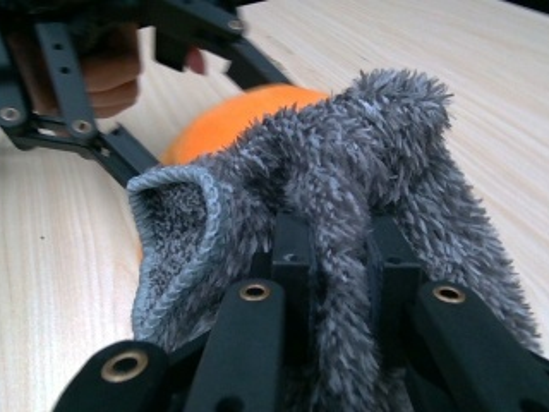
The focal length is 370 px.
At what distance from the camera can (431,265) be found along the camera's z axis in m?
0.092

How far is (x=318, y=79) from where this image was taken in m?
0.355

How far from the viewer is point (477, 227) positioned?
0.312 ft

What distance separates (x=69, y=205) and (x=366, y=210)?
0.231m

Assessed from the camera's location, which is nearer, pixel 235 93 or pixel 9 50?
pixel 9 50

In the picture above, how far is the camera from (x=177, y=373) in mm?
67

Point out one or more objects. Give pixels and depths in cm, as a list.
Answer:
- grey fuzzy cloth [333,198]: 8.3 cm

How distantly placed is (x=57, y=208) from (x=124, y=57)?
0.120 meters

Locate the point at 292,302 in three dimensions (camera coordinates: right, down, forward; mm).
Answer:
(4, 19, 73)

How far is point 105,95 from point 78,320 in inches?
4.57

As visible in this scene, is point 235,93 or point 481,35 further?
point 481,35

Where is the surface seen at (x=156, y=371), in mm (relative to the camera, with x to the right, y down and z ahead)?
(-17, 25, 57)

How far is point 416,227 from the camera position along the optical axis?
0.094 m

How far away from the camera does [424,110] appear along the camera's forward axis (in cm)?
8.9

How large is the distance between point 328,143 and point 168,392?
61 mm

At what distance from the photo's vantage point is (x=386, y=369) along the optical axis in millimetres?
77

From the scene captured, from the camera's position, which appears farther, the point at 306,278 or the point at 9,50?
the point at 9,50

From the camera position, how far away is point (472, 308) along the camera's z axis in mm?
63
